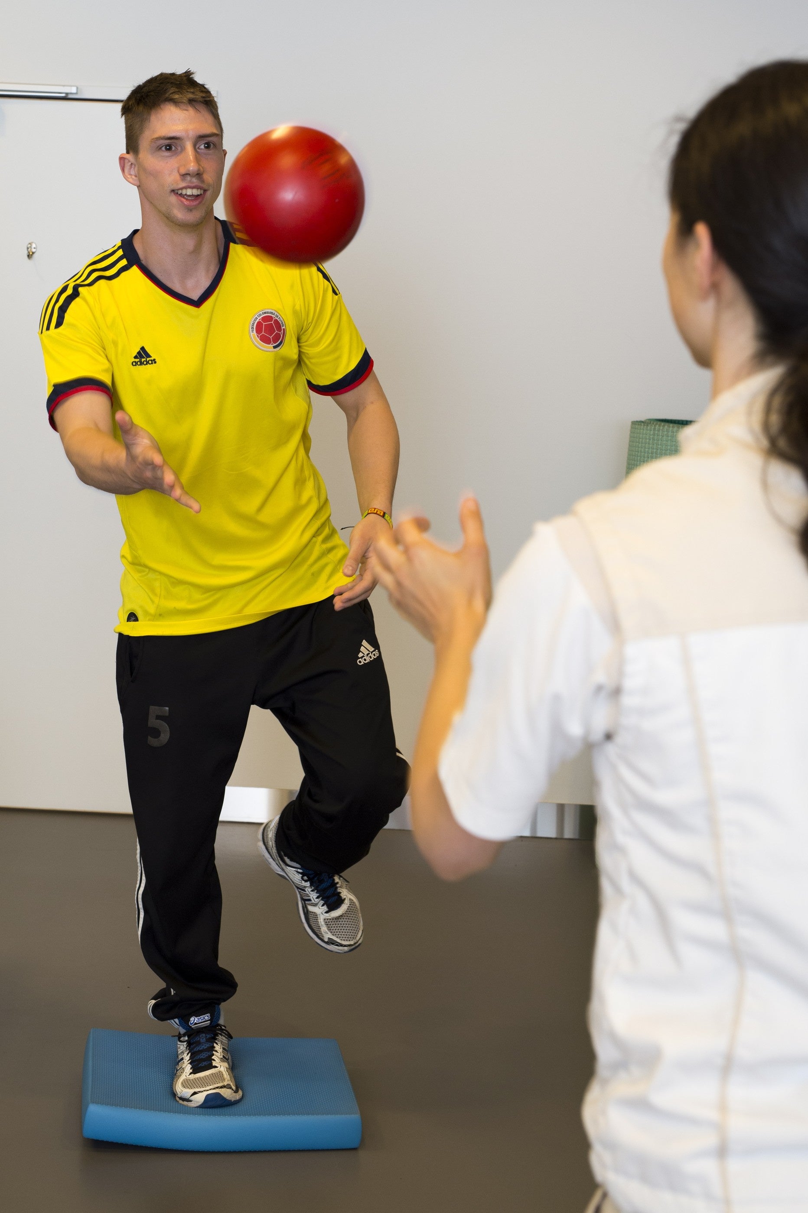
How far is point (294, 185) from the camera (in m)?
1.819
